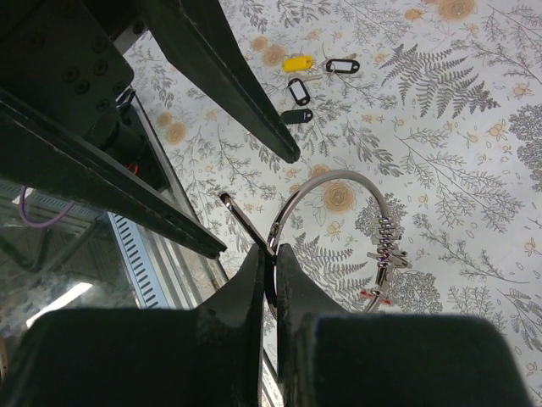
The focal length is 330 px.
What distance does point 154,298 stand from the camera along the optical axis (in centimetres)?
46.7

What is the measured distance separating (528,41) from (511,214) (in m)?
0.225

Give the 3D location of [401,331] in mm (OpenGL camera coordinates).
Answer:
(13, -12, -33)

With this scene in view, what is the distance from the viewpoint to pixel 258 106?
0.114m

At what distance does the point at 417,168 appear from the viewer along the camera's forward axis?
1.333ft

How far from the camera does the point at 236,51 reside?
4.14 inches

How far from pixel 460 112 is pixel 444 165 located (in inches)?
2.91

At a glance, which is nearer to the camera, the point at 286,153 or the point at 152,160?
the point at 286,153

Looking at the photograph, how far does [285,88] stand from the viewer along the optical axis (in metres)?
0.499

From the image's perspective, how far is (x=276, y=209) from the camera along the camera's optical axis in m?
0.448

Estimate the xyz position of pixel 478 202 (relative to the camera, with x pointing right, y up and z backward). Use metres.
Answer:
(0.234, 0.006, -0.375)

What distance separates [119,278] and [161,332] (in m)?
0.523

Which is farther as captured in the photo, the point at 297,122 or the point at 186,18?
the point at 297,122

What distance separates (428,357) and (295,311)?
0.045 meters

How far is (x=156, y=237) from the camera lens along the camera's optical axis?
495mm

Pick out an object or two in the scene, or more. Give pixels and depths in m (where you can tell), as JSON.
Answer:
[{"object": "silver keyring", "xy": [339, 176]}, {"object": "red-tagged key", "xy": [387, 301]}, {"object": "yellow tag", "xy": [296, 64], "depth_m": 0.500}]

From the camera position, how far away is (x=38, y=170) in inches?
3.49

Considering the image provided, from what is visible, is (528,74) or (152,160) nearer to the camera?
(528,74)
